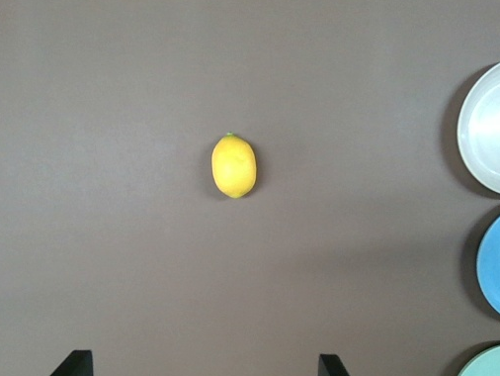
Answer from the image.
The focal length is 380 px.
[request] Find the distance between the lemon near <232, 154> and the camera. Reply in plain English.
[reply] Relative to the camera, the lemon near <232, 154> sits at a depth of 52.4 cm.
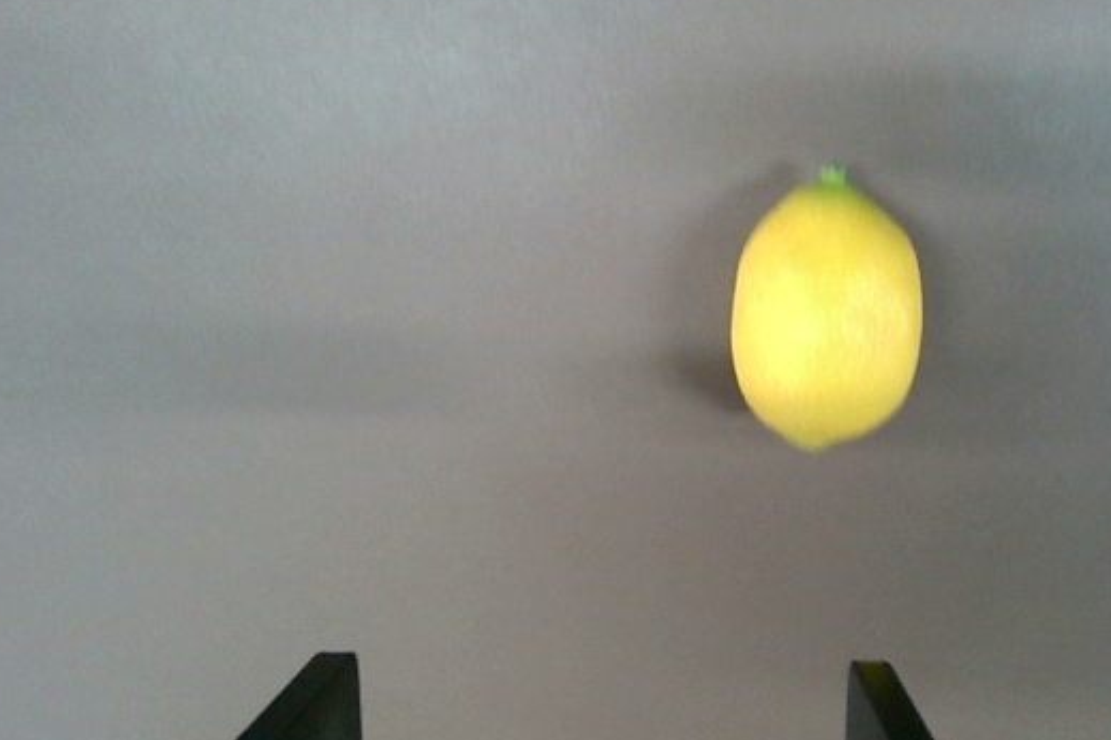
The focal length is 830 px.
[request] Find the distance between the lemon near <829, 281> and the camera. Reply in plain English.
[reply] Relative to the camera, the lemon near <829, 281> sits at a depth of 25.7 cm.
